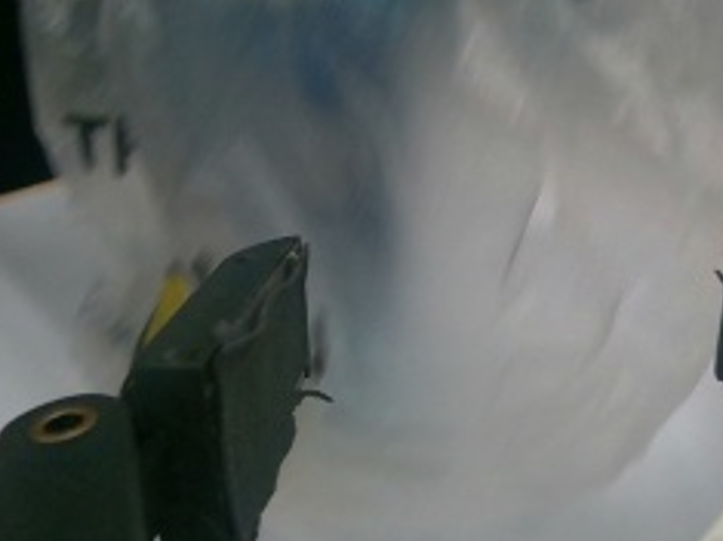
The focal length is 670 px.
farther from camera (pixel 419,499 vs pixel 93,385) = pixel 93,385
pixel 53,358 z-depth = 0.357 metres
depth of pixel 7,416 = 0.332 metres
pixel 247,382 depth from viewpoint = 0.080 metres
